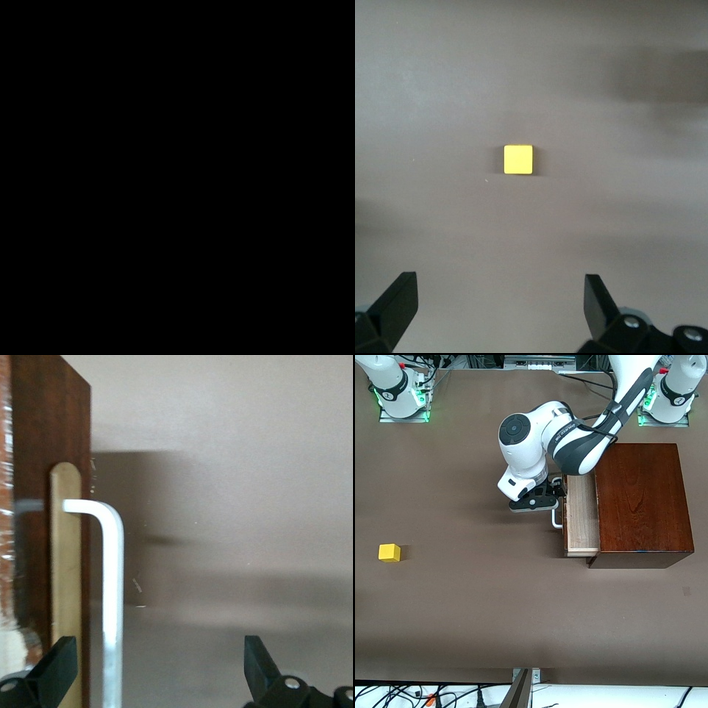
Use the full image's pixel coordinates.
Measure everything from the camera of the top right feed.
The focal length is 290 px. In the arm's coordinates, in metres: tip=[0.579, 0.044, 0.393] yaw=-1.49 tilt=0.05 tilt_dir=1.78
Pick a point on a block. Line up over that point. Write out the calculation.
Block: at (518, 159)
Going straight down, the gripper lands at: (525, 183)
Gap right in the picture ≈ -0.009 m
Gap up in the picture ≈ 0.050 m
Picture right, in the arm's axes = (cos(yaw), sin(yaw)) = (cos(-1.49), sin(-1.49)) = (0.081, -0.997)
Picture up, in the arm's axes = (-sin(yaw), cos(yaw)) = (0.997, 0.081)
Move = gap right × picture right + gap up × picture up = -0.009 × (0.081, -0.997) + 0.050 × (0.997, 0.081) = (0.049, 0.013) m
Goal = tip + move = (0.579, 0.044) + (0.049, 0.013) = (0.628, 0.057) m
Length of the move = √(0.049² + 0.013²) = 0.051 m
Lined up before the move (within 0.02 m)? 0.051 ≥ 0.02, so no
